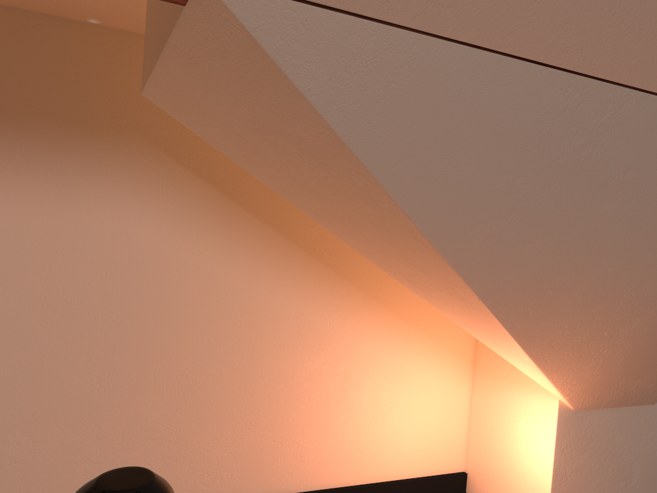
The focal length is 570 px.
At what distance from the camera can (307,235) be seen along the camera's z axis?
242cm

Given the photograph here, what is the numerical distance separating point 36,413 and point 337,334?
3.95 feet

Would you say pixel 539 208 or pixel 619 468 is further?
pixel 619 468

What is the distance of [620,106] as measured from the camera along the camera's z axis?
130cm

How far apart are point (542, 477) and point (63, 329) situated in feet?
6.61

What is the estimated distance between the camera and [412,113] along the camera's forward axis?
1156 millimetres

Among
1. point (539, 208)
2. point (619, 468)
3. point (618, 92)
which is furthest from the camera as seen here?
point (619, 468)

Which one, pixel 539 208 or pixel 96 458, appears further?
pixel 96 458

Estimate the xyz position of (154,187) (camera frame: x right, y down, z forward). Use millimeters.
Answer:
(-659, -310, 2150)

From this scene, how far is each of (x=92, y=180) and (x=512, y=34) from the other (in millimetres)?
1556

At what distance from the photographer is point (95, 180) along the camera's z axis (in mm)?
2064

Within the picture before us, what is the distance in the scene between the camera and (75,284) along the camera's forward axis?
2053mm

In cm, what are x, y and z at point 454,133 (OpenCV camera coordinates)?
(27, -29, 122)

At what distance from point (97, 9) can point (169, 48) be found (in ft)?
3.14

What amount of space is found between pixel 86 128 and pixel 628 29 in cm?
173

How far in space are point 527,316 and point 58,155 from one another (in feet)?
5.54

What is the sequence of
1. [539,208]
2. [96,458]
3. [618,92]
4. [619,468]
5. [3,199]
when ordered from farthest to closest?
1. [619,468]
2. [96,458]
3. [3,199]
4. [539,208]
5. [618,92]

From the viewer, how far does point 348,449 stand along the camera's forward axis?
2.59 m

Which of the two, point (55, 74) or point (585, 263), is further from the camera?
point (55, 74)

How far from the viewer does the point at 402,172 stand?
125cm

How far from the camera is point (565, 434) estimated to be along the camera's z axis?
2378 millimetres

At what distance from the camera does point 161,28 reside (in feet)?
4.17

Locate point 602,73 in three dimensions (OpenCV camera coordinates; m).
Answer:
(0.59, -0.42, 1.22)
